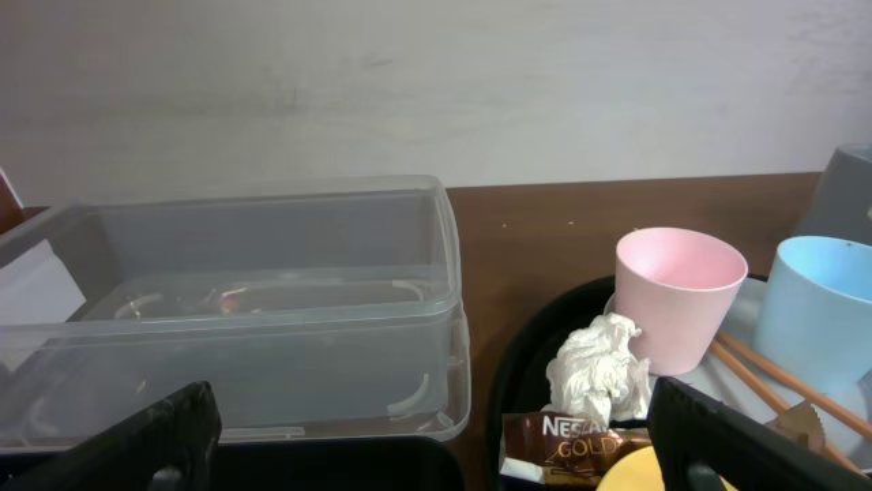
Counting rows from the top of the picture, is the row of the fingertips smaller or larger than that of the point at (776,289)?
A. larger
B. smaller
A
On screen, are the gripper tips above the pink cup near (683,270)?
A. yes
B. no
B
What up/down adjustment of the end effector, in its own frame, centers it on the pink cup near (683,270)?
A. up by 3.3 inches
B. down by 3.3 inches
B
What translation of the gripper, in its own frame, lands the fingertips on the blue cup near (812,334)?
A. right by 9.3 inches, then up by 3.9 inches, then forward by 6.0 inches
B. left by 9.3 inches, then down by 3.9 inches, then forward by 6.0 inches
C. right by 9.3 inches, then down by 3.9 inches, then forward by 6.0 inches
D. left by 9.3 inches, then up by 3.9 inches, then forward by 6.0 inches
C
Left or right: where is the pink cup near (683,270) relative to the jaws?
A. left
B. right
B
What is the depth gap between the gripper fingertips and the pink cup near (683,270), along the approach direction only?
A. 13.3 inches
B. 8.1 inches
B
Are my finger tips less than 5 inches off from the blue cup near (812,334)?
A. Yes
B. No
B
